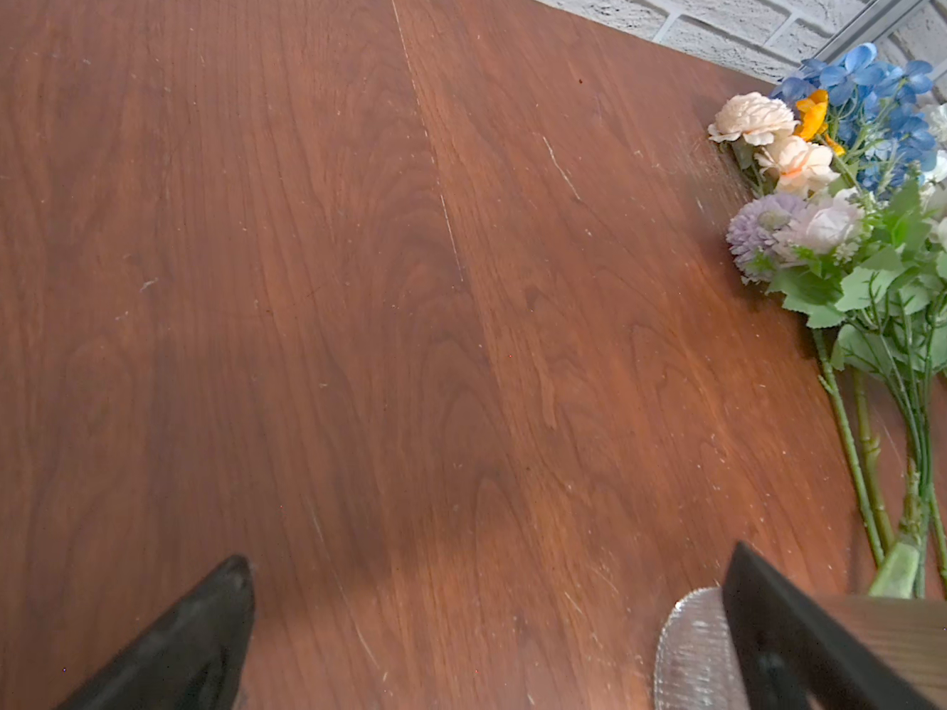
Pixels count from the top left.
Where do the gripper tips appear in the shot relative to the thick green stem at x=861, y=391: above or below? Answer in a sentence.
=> In the shot, the gripper tips are below the thick green stem at x=861, y=391.
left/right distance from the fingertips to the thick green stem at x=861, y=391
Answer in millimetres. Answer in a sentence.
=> The lateral move that lines the hand up with the thick green stem at x=861, y=391 is 288 millimetres right.
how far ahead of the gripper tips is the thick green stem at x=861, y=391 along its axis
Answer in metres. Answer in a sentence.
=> The forward distance from the fingertips along the gripper's pointing direction to the thick green stem at x=861, y=391 is 0.24 metres.
